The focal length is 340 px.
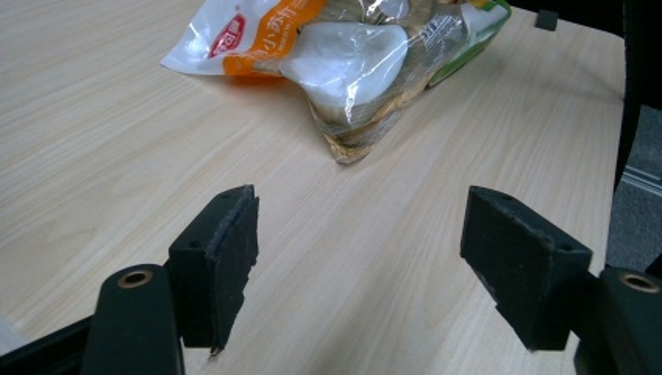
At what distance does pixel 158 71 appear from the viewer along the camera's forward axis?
274 millimetres

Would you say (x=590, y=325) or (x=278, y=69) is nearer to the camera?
(x=590, y=325)

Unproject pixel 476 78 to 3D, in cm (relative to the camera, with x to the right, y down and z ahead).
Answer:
(12.5, -9.4, 29.0)

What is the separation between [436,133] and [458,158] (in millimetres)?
26

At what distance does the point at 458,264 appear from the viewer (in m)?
0.178

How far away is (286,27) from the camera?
260 millimetres

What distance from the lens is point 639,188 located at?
39.62 inches

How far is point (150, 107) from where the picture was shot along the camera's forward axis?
246mm

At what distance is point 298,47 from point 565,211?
0.206 m

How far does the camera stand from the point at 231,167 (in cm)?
21.3

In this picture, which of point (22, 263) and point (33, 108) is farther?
point (33, 108)

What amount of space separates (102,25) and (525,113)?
38.3cm

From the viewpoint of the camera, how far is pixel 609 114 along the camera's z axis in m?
0.267

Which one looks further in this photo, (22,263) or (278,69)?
(278,69)

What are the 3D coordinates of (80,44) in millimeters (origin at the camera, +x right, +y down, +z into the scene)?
(-219, -125, 294)

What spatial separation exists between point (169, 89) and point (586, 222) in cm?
29.8

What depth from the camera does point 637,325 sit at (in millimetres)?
53

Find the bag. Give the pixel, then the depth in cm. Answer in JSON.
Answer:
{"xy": [352, 53], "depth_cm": 22.6}
